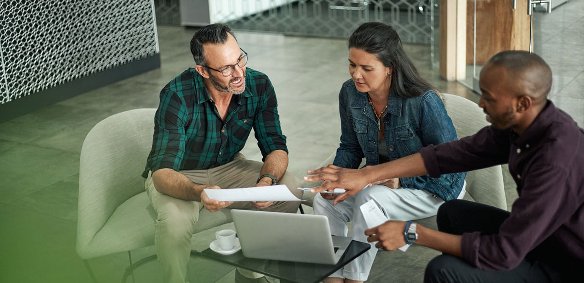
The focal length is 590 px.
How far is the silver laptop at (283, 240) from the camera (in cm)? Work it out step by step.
Edge pixels: (236, 233), (350, 241)
Actual size ≈ 35.5 cm
Size in the image = √((350 − 236)² + (241 − 233)²) = 114 px
Depth = focal length × actual size ÷ size in the image = 590 × 35.5 ÷ 114 = 183.7 cm
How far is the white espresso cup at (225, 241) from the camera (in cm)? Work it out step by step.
Edge pixels: (225, 229), (225, 250)
Actual size ≈ 7.0 cm
Size in the image = 250 − 229 = 21 px
Depth = focal length × actual size ÷ size in the image = 590 × 7.0 ÷ 21 = 196.7 cm
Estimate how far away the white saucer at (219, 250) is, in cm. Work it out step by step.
Edge pixels: (209, 248), (240, 245)
Actual size ≈ 10.5 cm
Size in the image = √((240 − 209)² + (248 − 245)²) = 31 px
Depth = focal length × actual size ÷ size in the image = 590 × 10.5 ÷ 31 = 199.8 cm
